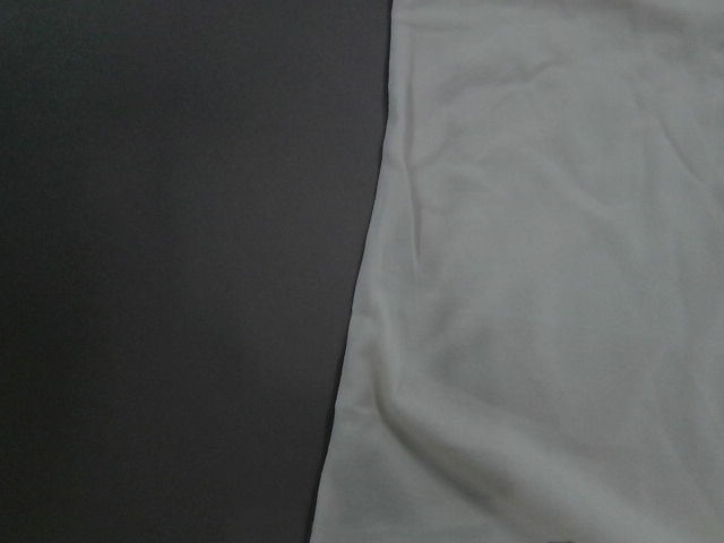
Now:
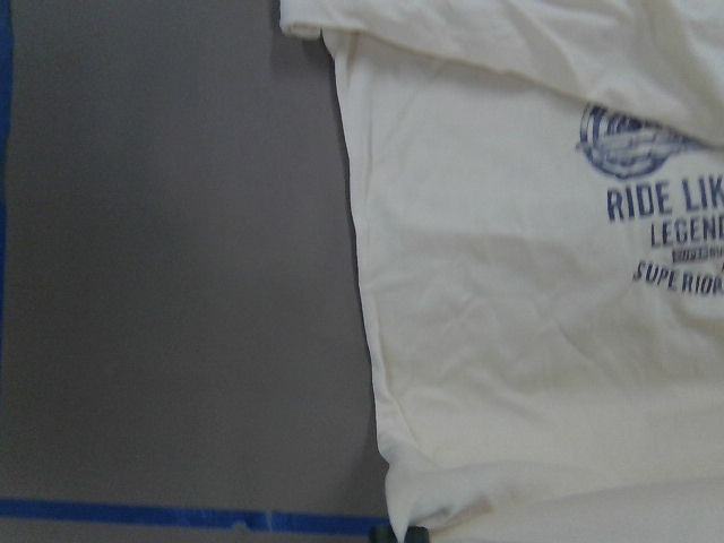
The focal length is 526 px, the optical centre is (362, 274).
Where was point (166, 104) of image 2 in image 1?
[123, 143]
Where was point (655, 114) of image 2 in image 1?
out of view
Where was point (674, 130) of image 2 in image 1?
out of view
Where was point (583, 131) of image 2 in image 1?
out of view
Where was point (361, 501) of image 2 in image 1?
out of view
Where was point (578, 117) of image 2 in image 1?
out of view
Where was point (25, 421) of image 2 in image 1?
out of view
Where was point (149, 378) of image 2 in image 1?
out of view
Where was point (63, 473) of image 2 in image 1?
out of view
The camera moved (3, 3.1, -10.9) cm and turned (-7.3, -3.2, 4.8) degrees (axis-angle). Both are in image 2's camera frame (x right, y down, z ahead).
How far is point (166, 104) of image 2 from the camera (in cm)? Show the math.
Same point in image 1: (123, 143)
Lens distortion: small
Without the rotation = (123, 143) rotated by (7.3, 3.2, -4.8) degrees = (136, 93)
Disparity in x = 136 - 166 = -30 px
Pixels from centre = 136 - 362 = -226 px
Depth = (focal length * move right - pixels from centre * move ahead) / disparity = (526 * 3 - (-226) * (-10.9)) / (-30) = (1578 - 2463.4) / (-30) = -885.4 / (-30) = 29.5 cm
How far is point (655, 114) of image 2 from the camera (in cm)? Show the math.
Same point in image 1: out of view, so can't triangulate
Depth ≈ 28.5 cm
